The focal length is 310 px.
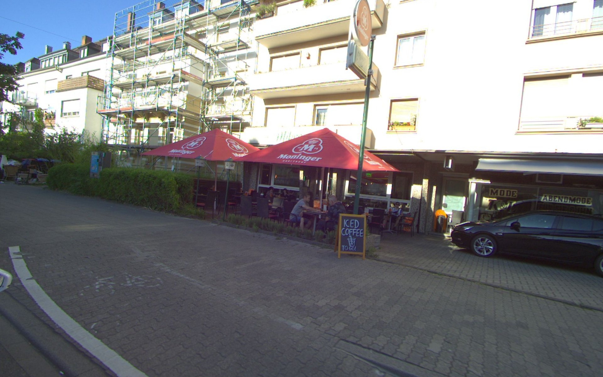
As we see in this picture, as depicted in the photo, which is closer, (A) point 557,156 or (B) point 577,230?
(B) point 577,230

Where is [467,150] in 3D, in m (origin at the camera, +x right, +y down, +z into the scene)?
(5.67, -1.52, 10.66)

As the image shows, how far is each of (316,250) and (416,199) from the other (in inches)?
314

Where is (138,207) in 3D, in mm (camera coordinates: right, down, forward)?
(-5744, 346, 10830)

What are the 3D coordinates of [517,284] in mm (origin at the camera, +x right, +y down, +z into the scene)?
(4009, 1573, 5790)

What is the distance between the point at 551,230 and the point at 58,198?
16.2 m

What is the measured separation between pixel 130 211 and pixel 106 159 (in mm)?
3572

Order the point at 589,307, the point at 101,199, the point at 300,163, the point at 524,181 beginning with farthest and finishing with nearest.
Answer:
the point at 101,199, the point at 524,181, the point at 300,163, the point at 589,307

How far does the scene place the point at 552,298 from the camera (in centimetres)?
481

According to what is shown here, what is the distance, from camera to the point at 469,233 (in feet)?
29.5

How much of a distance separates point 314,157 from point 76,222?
602 centimetres

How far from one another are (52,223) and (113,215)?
74.1 inches

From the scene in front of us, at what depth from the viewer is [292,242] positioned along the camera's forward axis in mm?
7208

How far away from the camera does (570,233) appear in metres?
7.82

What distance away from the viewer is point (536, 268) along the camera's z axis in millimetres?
7872

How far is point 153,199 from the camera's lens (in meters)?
10.3

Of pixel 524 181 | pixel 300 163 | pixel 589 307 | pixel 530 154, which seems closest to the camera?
pixel 589 307

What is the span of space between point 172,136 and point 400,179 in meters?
14.3

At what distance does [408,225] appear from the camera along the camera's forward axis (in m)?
11.8

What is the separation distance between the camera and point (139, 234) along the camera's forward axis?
6707 millimetres

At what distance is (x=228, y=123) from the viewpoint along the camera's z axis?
18990 mm

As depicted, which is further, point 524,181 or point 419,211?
point 419,211

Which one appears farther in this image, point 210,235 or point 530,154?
point 530,154
